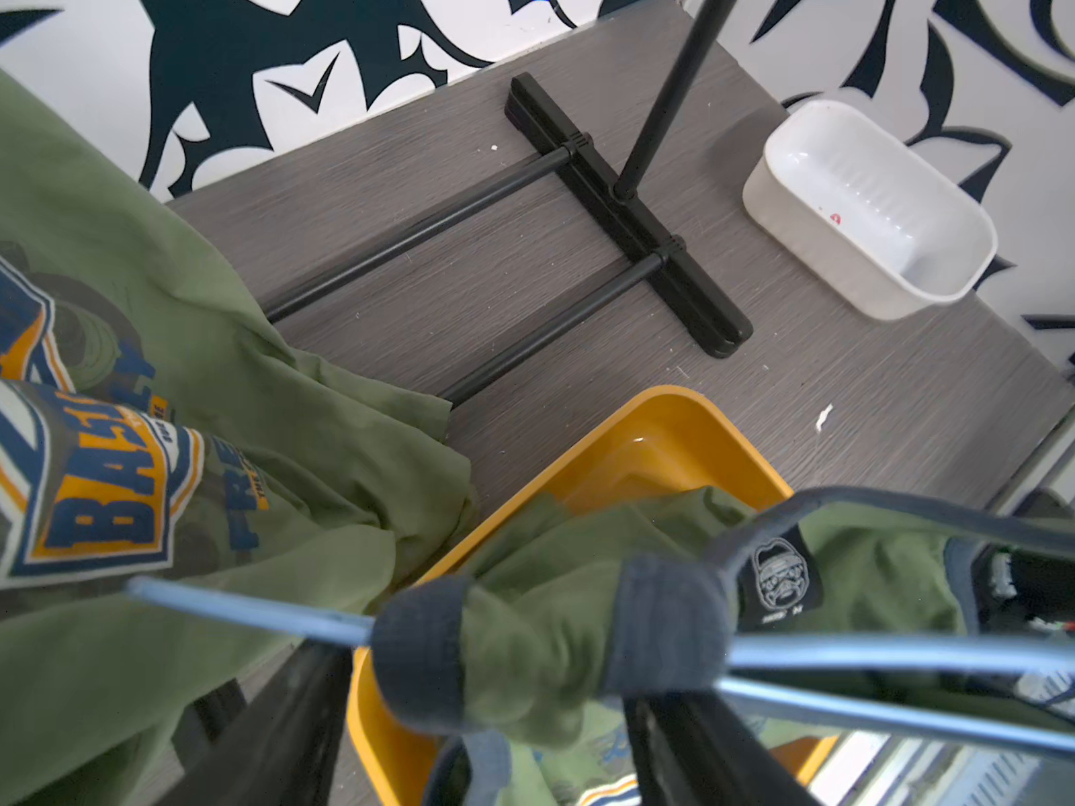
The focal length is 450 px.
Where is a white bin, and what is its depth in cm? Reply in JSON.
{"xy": [887, 230], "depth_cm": 55.7}
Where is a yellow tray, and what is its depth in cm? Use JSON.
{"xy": [668, 446], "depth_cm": 42.2}
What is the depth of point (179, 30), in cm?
38.9
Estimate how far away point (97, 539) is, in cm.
14.7
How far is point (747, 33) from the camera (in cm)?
65.9
